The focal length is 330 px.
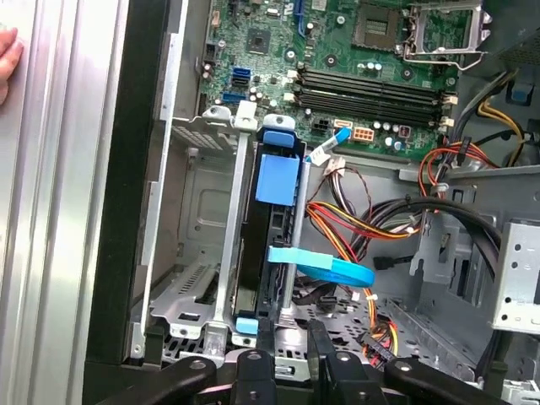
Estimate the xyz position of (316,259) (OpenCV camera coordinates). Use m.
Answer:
(0.025, 0.028, 0.181)

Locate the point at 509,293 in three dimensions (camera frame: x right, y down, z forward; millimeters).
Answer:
(136, 49, 188)

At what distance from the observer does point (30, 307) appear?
1.147 ft

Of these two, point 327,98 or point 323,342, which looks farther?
point 327,98

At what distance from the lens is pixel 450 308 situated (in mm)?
287

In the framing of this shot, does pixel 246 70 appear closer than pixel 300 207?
No

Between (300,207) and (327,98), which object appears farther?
(327,98)

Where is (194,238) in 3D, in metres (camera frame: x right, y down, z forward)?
(-0.078, 0.032, 0.346)

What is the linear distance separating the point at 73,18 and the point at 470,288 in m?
0.48

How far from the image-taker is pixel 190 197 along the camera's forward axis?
1.129 ft

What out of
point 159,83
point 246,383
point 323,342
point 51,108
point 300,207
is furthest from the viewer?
point 51,108

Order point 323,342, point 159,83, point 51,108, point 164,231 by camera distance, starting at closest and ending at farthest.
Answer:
point 323,342
point 159,83
point 164,231
point 51,108

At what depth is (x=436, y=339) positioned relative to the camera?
0.25 meters

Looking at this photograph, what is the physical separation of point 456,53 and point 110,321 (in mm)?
355

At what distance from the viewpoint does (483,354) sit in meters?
0.21

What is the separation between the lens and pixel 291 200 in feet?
0.61

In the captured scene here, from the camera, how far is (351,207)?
0.31 m

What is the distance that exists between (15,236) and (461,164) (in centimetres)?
44.6

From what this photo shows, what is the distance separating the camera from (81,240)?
347 millimetres

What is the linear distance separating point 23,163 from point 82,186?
64 mm

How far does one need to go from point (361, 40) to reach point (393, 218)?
18.1cm

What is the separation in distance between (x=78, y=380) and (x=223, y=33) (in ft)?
1.29

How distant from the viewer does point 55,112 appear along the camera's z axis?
1.114 ft
